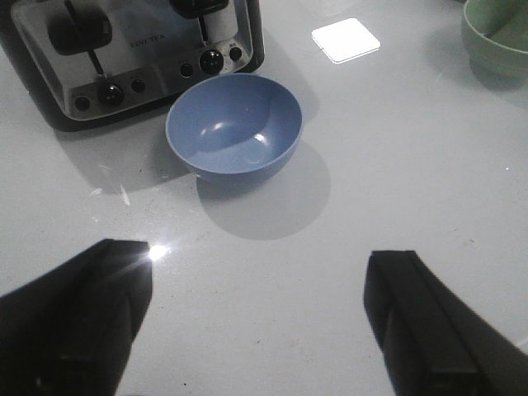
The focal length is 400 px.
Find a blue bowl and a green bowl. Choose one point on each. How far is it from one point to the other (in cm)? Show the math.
Blue bowl: at (233, 127), depth ≈ 45.2 cm
Green bowl: at (493, 24), depth ≈ 52.3 cm
Gap across the image ≈ 35.8 cm
Depth gap = 52.3 − 45.2 = 7.1 cm
Distance = √(gap across the image² + depth gap²) = √(35.8² + 7.1²) = 36.5 cm
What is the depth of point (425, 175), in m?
0.409
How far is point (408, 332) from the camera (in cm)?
7.9
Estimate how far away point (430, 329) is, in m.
0.077
